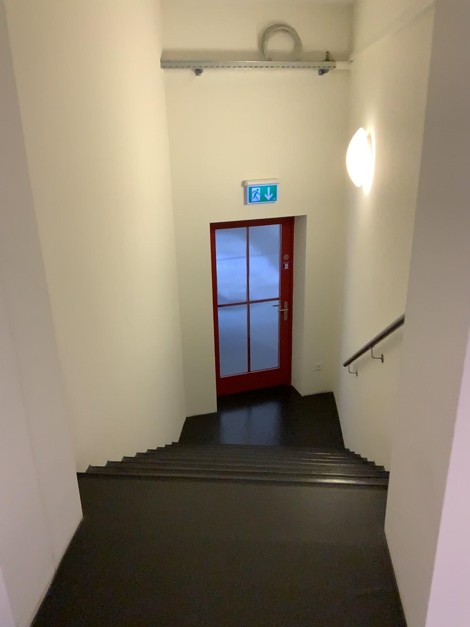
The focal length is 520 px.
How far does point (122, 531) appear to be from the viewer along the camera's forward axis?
6.84 feet

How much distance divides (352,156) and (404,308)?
2218 millimetres

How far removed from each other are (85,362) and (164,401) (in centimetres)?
174

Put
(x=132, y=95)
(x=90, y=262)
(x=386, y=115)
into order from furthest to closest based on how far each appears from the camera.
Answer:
(x=132, y=95), (x=386, y=115), (x=90, y=262)

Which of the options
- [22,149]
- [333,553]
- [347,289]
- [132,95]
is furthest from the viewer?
[347,289]

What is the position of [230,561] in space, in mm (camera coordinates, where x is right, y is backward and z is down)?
(-14, -1937, 944)

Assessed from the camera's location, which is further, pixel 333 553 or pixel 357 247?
pixel 357 247

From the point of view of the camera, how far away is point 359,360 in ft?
13.0

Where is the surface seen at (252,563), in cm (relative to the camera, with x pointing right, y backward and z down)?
(7, -192, 95)

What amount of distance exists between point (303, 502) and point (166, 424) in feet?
8.12

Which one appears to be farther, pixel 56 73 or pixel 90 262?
pixel 90 262

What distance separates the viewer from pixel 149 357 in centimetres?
389

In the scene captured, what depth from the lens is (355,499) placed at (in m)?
2.24

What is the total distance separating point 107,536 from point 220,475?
640 millimetres

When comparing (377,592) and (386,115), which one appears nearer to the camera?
(377,592)

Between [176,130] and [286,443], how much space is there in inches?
116

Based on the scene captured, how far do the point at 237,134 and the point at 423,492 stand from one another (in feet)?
13.1

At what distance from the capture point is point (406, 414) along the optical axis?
5.41 feet

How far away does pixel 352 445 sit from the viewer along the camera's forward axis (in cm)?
439

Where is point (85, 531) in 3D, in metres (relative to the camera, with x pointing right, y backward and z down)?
(-0.59, -2.09, 0.90)

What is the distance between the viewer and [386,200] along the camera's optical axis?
10.3 feet

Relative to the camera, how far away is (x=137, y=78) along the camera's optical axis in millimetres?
3588

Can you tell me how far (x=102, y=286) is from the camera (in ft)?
9.65
